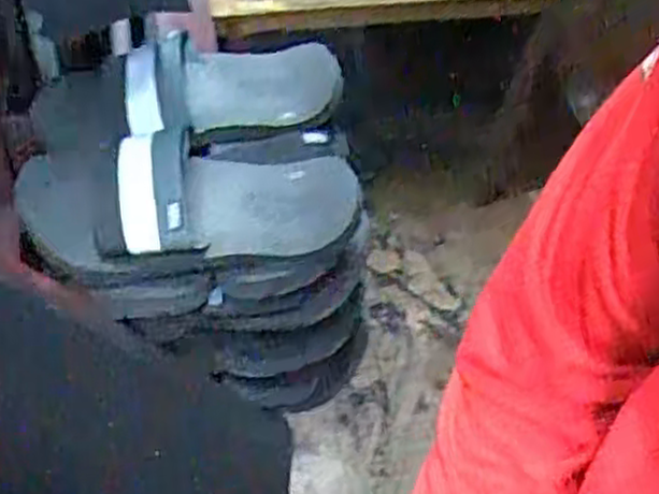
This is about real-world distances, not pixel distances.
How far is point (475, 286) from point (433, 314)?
0.121m

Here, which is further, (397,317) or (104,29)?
(397,317)

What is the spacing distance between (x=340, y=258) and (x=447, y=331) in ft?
3.346

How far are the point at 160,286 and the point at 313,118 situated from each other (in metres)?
0.216

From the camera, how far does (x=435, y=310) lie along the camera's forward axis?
1670 mm

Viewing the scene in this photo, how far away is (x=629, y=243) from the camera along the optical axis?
1.148 feet

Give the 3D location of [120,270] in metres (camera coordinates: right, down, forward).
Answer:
(-0.151, 0.017, 0.620)

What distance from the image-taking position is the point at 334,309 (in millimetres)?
705

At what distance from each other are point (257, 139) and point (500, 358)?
36.2 centimetres

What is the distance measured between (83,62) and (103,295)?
22.7 cm

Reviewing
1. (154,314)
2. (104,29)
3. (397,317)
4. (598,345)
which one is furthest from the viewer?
(397,317)

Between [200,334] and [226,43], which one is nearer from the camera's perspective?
[200,334]

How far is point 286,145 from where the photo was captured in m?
0.701

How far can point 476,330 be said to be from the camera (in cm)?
42.2

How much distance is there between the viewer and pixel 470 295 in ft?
5.680

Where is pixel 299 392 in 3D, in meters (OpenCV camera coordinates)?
(-0.027, 0.131, 0.763)

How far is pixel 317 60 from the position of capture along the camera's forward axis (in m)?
0.741

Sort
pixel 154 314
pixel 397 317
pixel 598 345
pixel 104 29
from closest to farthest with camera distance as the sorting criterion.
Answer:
1. pixel 598 345
2. pixel 154 314
3. pixel 104 29
4. pixel 397 317

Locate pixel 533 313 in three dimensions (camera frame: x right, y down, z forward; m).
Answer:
(0.098, 0.032, 0.404)

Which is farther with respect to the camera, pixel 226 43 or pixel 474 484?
pixel 226 43

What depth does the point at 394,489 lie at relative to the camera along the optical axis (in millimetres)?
1418

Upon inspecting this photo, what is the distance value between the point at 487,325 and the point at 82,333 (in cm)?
34.2

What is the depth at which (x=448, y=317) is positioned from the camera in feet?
5.498
